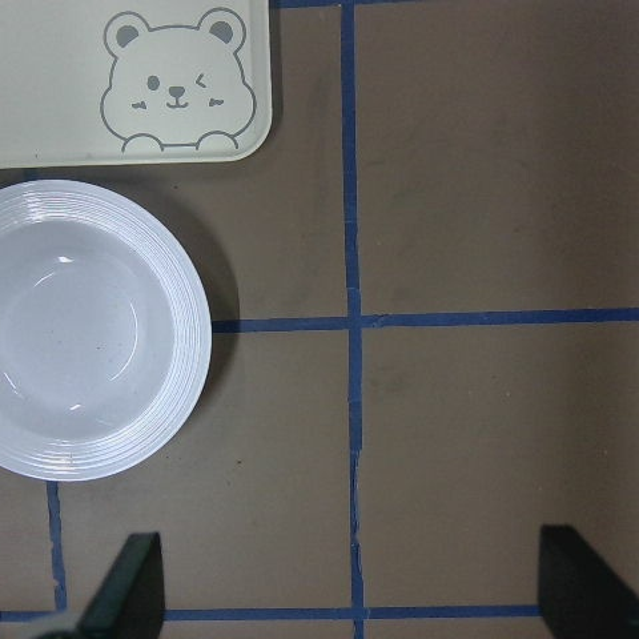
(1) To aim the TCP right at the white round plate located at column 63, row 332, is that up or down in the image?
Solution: up
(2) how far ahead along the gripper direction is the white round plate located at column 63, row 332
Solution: 0.322 m
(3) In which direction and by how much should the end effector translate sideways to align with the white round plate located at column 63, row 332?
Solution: left by 0.198 m
